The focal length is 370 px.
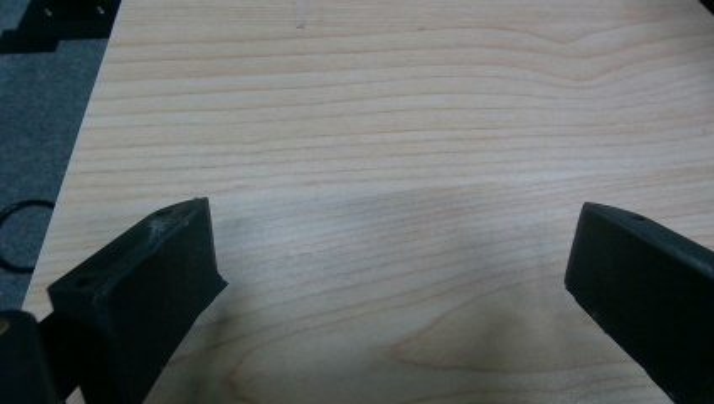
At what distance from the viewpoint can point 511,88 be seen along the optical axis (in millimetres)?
151

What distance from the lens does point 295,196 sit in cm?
12.1

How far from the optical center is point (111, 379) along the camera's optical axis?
0.059 meters

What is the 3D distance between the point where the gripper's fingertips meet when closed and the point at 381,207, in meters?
0.009

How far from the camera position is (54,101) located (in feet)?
3.053

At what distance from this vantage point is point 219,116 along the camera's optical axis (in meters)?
0.135

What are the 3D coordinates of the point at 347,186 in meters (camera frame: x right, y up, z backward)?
(-0.003, 0.006, -0.123)

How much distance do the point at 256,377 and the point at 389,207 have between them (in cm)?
6.3

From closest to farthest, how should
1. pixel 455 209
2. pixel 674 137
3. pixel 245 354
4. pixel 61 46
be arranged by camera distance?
1. pixel 245 354
2. pixel 455 209
3. pixel 674 137
4. pixel 61 46

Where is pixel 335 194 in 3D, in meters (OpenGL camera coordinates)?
(-0.007, 0.003, -0.122)

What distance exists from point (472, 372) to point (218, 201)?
0.091 meters

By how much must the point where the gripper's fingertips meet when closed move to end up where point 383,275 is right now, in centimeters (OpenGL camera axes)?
(-0.2, -1.4, 0.5)

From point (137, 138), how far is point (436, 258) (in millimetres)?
111

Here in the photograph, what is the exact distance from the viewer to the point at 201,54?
0.498 ft

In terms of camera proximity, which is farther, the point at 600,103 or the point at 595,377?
the point at 600,103

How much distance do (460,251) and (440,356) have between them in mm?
32

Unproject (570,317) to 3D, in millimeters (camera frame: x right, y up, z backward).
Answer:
(62, -33, -105)

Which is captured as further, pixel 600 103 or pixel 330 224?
pixel 600 103

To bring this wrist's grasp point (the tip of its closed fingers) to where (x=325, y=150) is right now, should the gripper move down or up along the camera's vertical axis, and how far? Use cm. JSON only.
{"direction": "up", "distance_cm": 2.6}

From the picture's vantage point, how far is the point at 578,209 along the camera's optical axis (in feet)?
0.404

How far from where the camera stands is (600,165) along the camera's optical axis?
133 mm

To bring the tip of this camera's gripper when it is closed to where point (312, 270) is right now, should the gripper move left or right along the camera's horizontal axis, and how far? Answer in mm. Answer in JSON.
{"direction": "left", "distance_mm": 23}

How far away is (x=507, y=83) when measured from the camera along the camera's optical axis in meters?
0.152

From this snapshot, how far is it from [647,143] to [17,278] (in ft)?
3.197

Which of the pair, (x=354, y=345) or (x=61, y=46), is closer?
(x=354, y=345)

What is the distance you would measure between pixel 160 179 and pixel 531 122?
0.137 m

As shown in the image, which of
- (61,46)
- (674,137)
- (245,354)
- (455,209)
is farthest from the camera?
(61,46)
